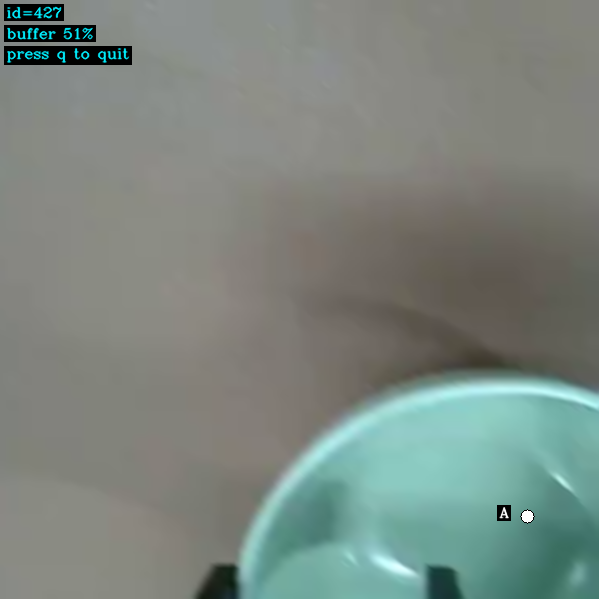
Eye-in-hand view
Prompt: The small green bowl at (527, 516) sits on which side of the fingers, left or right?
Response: To line up with the small green bowl at (527, 516), the gripper must shift right.

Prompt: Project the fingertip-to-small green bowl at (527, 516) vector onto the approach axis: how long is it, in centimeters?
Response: Depth-wise, along the approach, the small green bowl at (527, 516) lies in front of the fingers by 2.8 centimeters.

